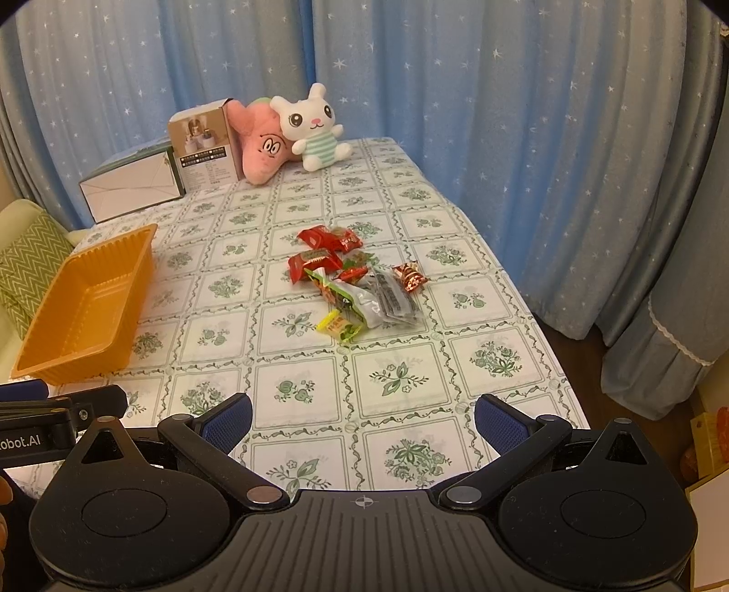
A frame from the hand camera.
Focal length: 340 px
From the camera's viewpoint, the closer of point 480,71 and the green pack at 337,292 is the green pack at 337,292.
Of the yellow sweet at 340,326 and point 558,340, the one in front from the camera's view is the yellow sweet at 340,326.
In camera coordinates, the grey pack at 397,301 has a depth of 0.361 m.
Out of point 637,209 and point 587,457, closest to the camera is point 587,457.
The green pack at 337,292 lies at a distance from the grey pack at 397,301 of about 0.067 m.
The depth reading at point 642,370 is 0.906 m.
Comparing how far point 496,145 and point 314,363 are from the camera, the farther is point 496,145.
